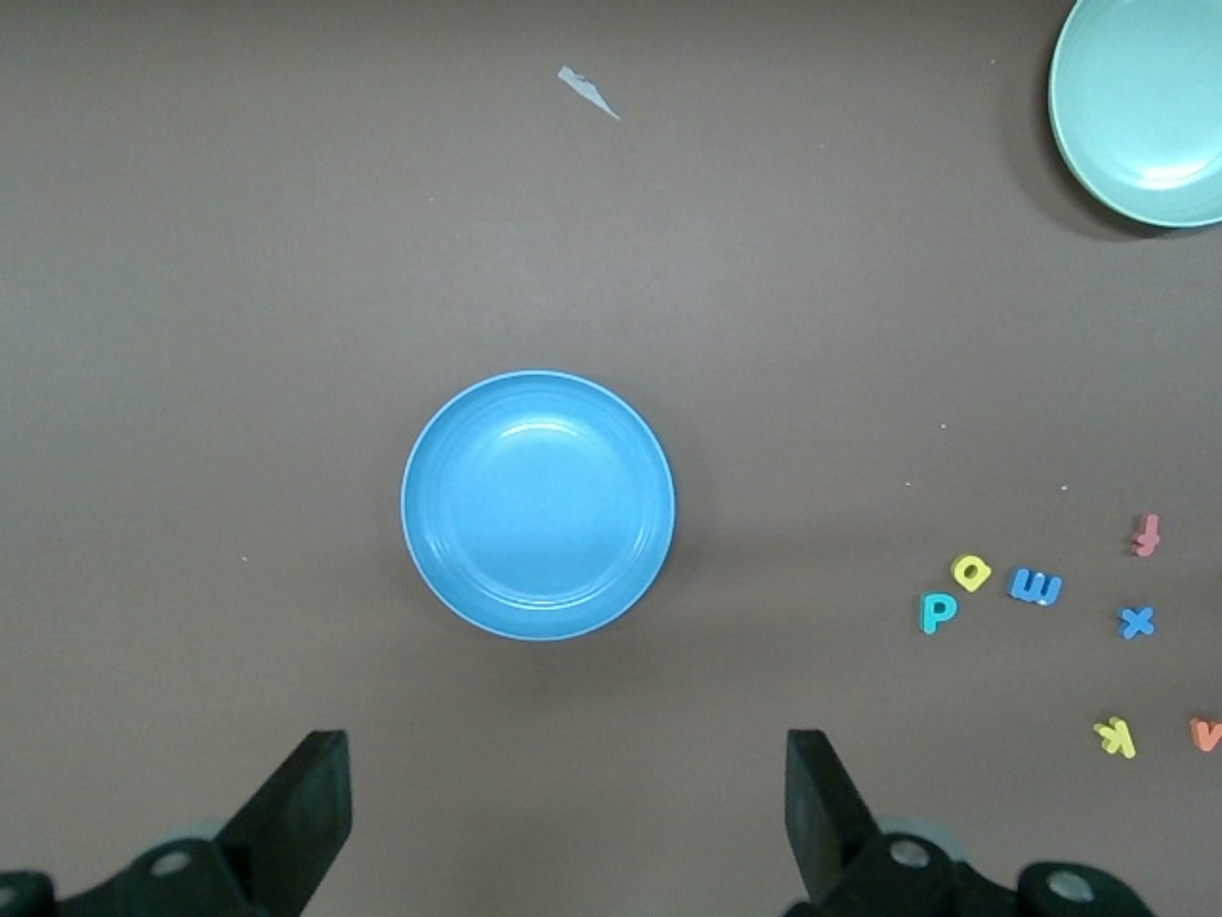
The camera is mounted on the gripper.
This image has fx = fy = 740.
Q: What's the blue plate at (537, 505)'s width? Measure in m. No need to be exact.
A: Roughly 0.20 meters
